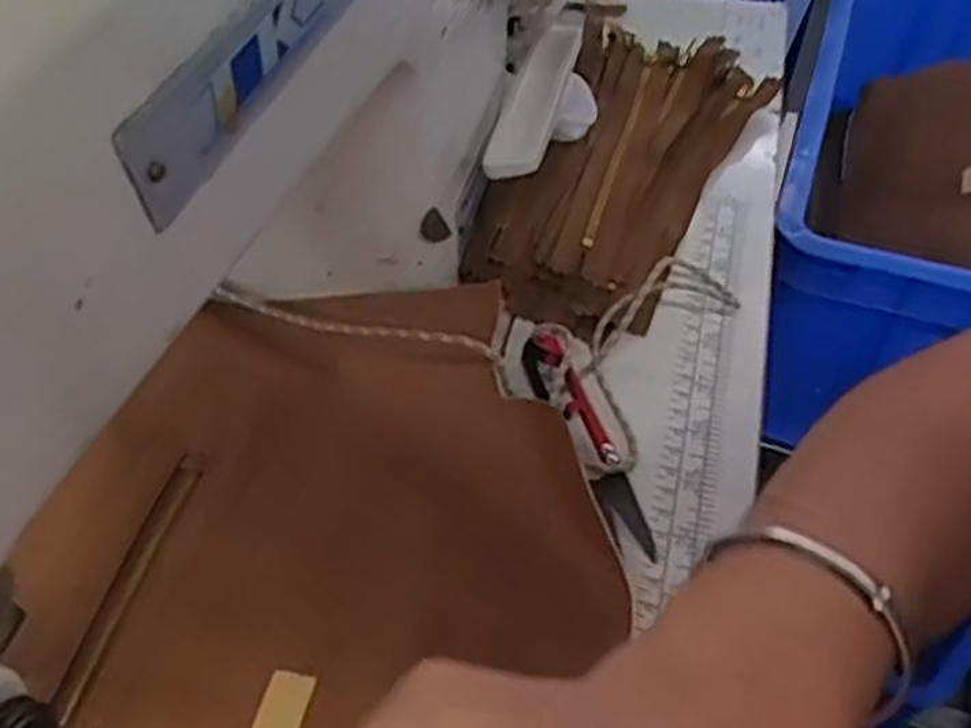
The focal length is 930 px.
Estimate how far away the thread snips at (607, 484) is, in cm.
36.8
